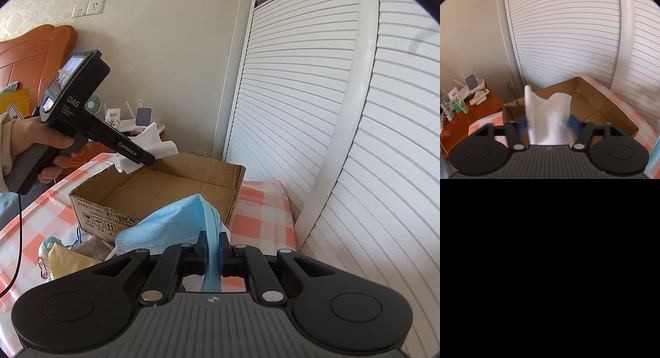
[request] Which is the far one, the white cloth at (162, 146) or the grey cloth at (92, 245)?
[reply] the white cloth
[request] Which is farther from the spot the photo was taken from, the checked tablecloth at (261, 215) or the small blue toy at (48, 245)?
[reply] the checked tablecloth
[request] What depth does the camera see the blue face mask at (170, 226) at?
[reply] 14.8 cm
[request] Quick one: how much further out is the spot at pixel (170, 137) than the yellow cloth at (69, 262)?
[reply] 85.3 cm
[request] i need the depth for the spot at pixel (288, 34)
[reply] 47.2 cm
